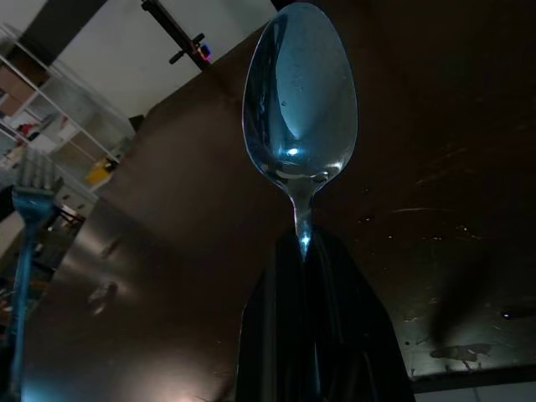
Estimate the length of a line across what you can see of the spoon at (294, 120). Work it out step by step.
Physical size ≈ 4.3 cm
Opposite edges: (242, 120), (357, 120)
Apparent size = 357 − 242 = 115 px
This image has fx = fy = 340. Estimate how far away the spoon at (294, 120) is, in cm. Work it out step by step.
Distance = focal length × physical size ÷ apparent size = 340 × 4.3 ÷ 115 = 12.7 cm
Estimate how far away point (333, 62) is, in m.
0.123
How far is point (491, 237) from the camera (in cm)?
15.0
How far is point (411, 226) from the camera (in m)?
0.179
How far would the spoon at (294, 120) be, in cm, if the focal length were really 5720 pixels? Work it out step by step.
Distance = focal length × physical size ÷ apparent size = 5720 × 4.3 ÷ 115 = 213.9 cm
